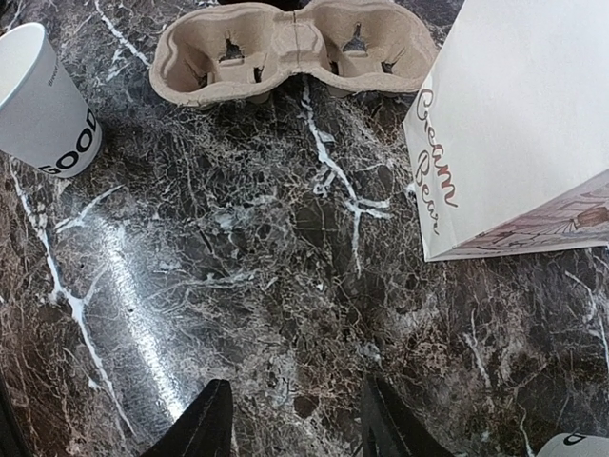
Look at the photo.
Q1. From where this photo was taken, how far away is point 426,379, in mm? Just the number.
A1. 193

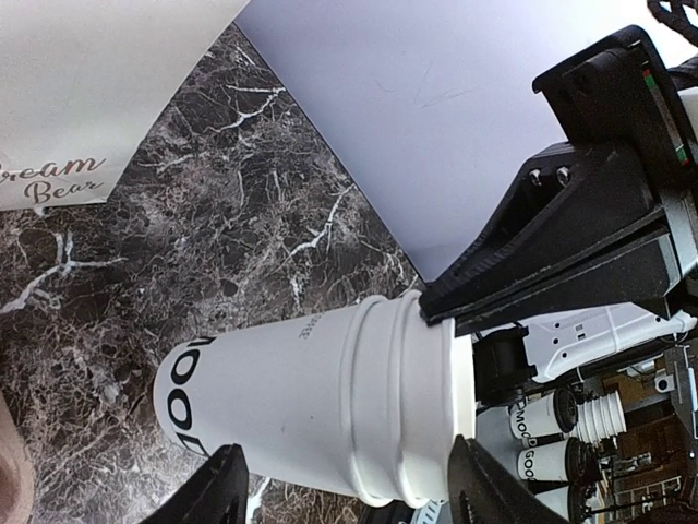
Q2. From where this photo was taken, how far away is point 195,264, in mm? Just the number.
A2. 291

